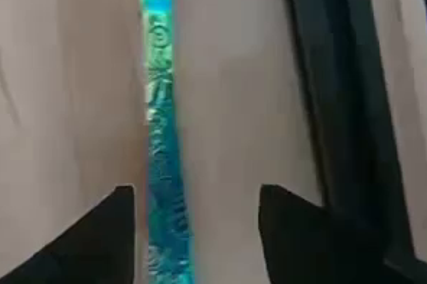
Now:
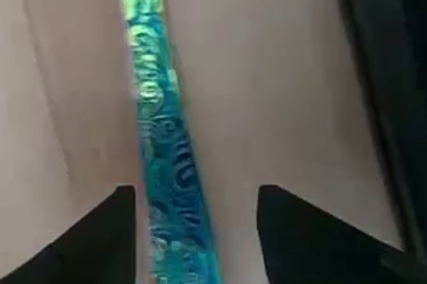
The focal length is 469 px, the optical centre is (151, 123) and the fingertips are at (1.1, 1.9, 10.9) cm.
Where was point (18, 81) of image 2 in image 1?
[50, 130]
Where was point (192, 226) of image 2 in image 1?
[181, 263]
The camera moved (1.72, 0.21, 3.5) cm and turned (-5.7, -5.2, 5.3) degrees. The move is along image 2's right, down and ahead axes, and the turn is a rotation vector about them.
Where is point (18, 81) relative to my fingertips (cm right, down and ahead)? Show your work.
In image 1: (50, 130)
Lens distortion: small
Corrected for the turn = (50, 130) rotated by (5.7, 5.2, -5.3) degrees = (92, 91)
Shift in x = 92 - 18 = 74 px
Pixels from centre = 92 - 151 = -59 px
Depth = (focal length · move right - pixels from centre · move ahead) / shift = (469 · 1.72 - (-59) · 3.5) / 74 = (806.68 - (-206.5)) / 74 = 1013.18 / 74 = 13.7 cm
Right of the camera = (x - centre x) · depth / focal length = (18 - 151) · 13.7 / 469 = -3.9 cm
Down from the camera = (y - centre y) · depth / focal length = (81 - 123) · 13.7 / 469 = -1.2 cm
Offset = (right, down, depth) - fingertips = (-3.9, -1.2, 13.7) - (1.1, 1.9, 10.9) = (-5.0, -3.1, 2.8) cm
Would closing now pinch that exact spot? no
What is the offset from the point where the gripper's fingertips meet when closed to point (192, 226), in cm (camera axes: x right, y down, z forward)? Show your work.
In image 1: (181, 263)
Lens distortion: small
Corrected for the turn = (181, 263) rotated by (5.7, 5.2, -5.3) degrees = (233, 210)
Shift in x = 233 - 192 = 41 px
Pixels from centre = 233 - 151 = 82 px
Depth = (focal length · move right - pixels from centre · move ahead) / shift = (469 · 1.72 - 82 · 3.5) / 41 = (806.68 - 287) / 41 = 519.68 / 41 = 12.7 cm
Right of the camera = (x - centre x) · depth / focal length = (192 - 151) · 12.7 / 469 = 1.1 cm
Down from the camera = (y - centre y) · depth / focal length = (226 - 123) · 12.7 / 469 = 2.8 cm
Offset = (right, down, depth) - fingertips = (1.1, 2.8, 12.7) - (1.1, 1.9, 10.9) = (0.0, 0.9, 1.8) cm
Would closing now pinch that exact spot? maybe
